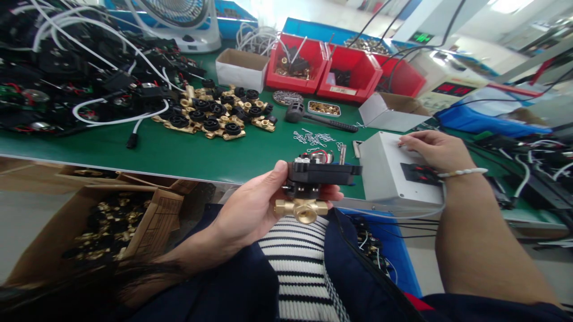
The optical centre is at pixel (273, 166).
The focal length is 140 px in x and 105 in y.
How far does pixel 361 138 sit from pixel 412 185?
0.220m

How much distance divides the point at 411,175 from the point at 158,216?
0.686 metres

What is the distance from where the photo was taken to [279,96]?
17.52 inches

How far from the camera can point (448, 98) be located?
1.437 ft

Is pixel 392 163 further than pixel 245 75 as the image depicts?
No

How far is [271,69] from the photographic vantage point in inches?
15.99

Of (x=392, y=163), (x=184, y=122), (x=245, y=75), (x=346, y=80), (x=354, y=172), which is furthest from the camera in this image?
(x=346, y=80)

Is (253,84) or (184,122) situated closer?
(184,122)

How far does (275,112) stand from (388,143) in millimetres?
316

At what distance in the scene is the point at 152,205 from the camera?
44.4cm

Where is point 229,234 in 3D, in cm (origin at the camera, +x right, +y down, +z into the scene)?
(-3.7, 7.7, 12.0)

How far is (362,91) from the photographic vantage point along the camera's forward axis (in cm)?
44.5

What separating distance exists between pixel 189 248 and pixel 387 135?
0.423 meters

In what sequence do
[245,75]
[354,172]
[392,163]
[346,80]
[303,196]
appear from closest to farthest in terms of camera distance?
[354,172] → [303,196] → [392,163] → [245,75] → [346,80]

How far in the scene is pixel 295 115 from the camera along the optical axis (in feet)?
1.201

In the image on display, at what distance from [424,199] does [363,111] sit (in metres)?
0.385

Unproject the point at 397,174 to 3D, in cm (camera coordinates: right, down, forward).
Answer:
(22.3, 2.0, 25.4)

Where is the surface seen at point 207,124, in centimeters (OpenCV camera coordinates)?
(-13.8, -11.7, 29.7)

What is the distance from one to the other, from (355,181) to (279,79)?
44.0 cm

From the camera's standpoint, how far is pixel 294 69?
47.7cm

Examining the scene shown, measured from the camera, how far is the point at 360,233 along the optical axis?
0.770 m

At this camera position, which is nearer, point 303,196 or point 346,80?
point 303,196

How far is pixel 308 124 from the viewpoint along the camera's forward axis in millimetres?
403
